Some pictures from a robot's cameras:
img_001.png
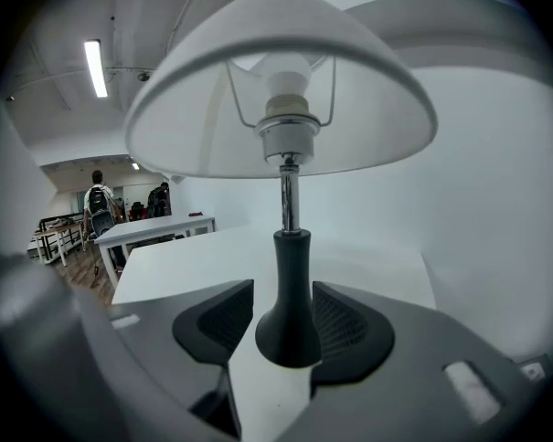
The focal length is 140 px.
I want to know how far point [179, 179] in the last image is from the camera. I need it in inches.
90.3 inches.

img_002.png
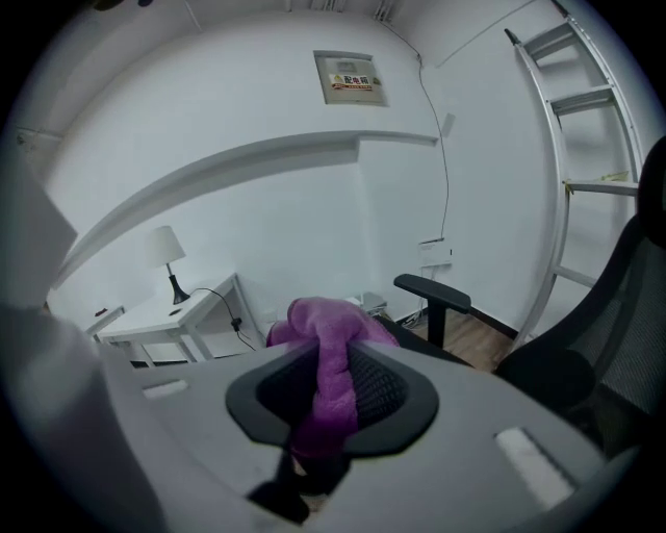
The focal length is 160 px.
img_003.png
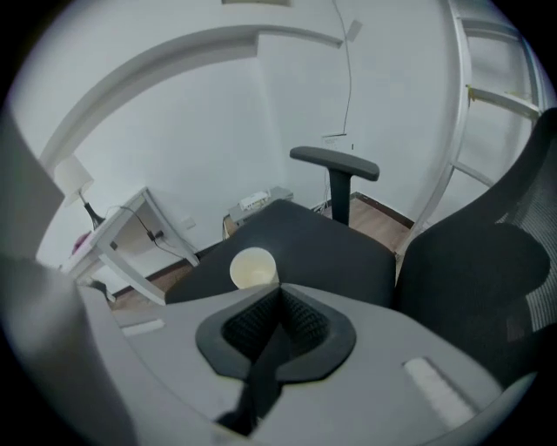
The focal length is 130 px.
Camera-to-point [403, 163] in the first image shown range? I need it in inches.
9.8 inches.

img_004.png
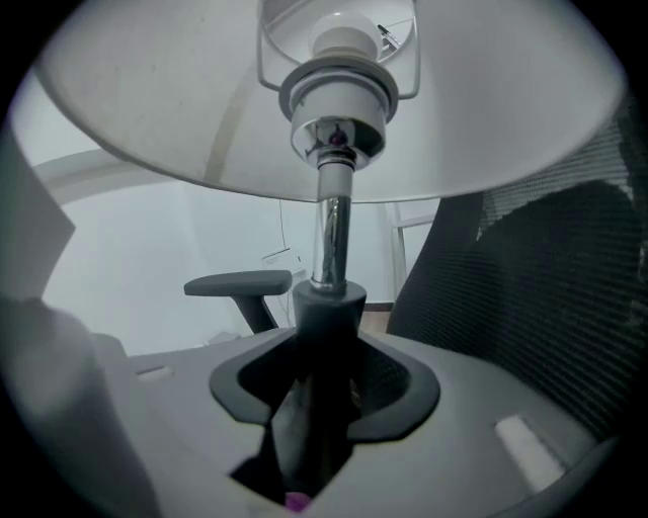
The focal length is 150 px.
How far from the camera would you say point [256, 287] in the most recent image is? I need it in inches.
9.4 inches.

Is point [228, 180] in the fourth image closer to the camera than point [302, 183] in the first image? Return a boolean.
True

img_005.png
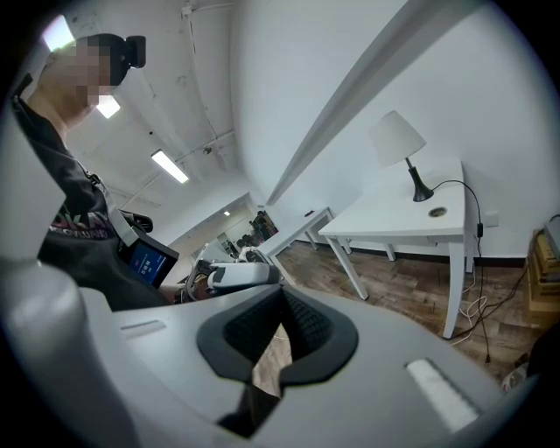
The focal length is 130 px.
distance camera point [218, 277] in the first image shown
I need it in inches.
11.1 inches.

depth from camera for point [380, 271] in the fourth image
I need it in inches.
39.0 inches.

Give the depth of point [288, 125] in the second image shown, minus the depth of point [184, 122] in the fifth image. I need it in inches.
-38.2 inches.

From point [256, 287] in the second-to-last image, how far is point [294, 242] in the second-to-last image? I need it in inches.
36.7 inches.

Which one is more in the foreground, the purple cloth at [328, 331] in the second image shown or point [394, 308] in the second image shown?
The purple cloth at [328, 331] in the second image shown.

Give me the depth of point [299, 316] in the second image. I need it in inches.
4.6 inches.

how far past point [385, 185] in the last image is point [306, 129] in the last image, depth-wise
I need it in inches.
6.4 inches.

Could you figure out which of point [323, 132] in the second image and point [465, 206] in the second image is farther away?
Point [465, 206] in the second image.

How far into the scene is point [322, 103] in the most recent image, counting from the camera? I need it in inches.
28.0 inches.

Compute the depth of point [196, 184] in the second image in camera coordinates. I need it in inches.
29.2 inches.

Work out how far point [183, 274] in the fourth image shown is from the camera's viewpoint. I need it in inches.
25.4 inches.

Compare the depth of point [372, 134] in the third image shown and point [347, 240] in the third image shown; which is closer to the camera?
Point [347, 240] in the third image shown.

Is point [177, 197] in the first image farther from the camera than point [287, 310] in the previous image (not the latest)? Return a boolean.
True

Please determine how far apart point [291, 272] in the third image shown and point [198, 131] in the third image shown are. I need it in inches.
35.8 inches.

